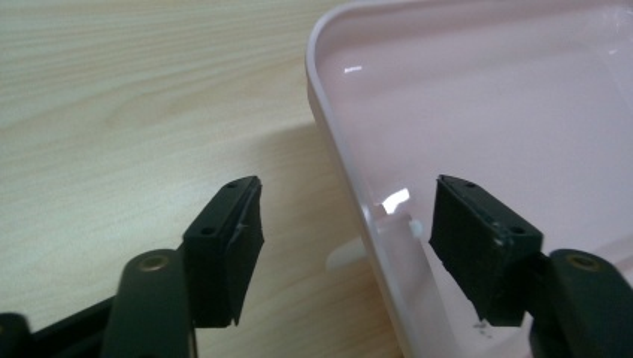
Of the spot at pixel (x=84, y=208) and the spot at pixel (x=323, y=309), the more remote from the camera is the spot at pixel (x=323, y=309).
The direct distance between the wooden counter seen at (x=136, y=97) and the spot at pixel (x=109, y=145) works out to 3.1 cm.
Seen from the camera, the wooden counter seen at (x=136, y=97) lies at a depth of 18.4 cm.
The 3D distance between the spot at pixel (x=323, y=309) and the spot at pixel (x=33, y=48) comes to 21.7 cm.
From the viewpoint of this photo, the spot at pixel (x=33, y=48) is 17.3 cm away.
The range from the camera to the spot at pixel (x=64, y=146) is 17.0 cm.
